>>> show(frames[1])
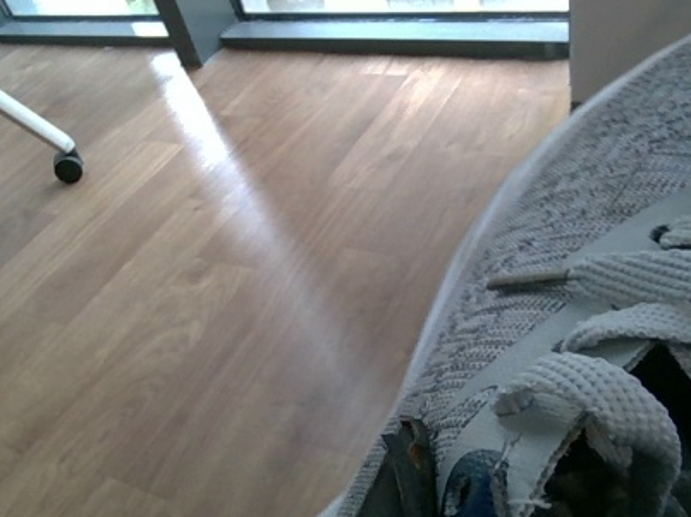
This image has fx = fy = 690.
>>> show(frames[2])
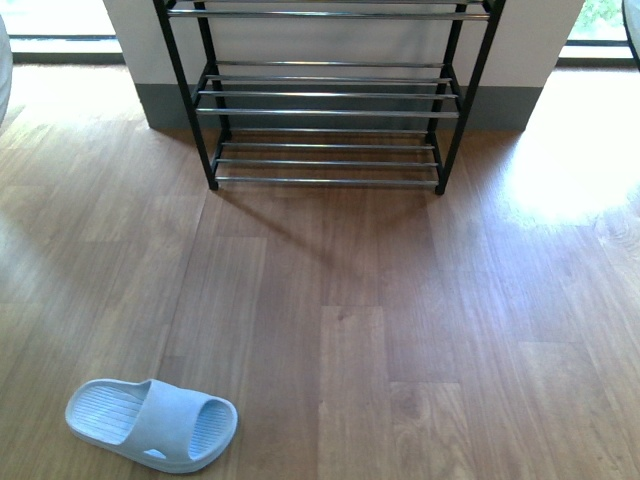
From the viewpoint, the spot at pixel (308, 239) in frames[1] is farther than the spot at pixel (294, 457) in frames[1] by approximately 29.8 cm.
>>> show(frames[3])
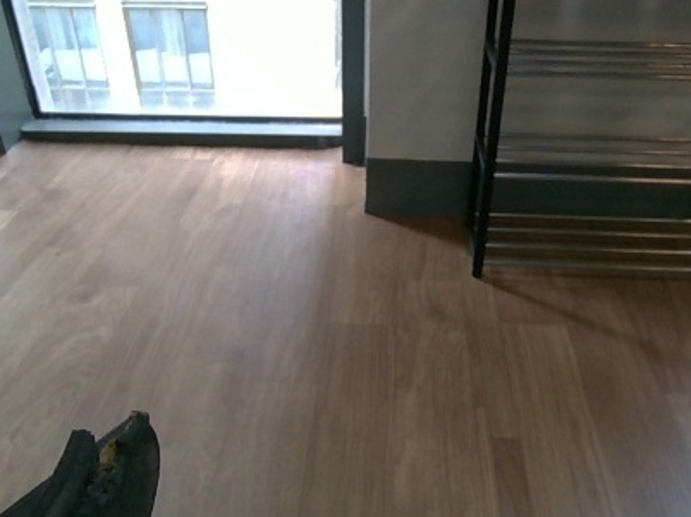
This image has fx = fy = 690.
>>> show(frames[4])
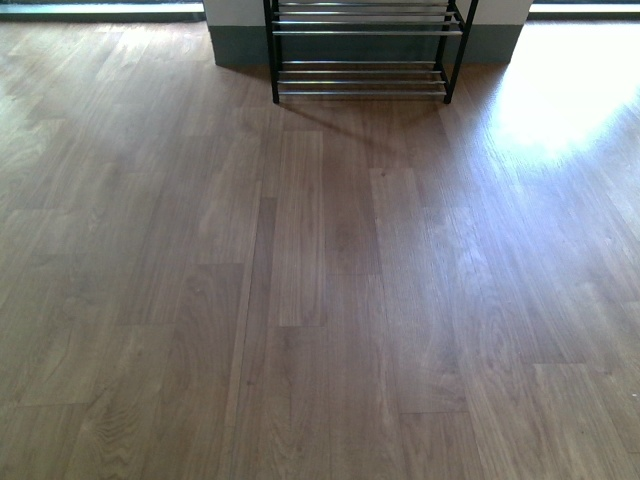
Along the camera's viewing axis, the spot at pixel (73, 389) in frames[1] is 91.7 cm out.
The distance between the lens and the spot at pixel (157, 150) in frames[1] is 138.3 cm.
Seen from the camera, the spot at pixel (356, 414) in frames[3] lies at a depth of 84.0 cm.
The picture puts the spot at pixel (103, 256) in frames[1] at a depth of 113.7 cm.
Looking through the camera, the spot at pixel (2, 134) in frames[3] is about 156.4 cm away.
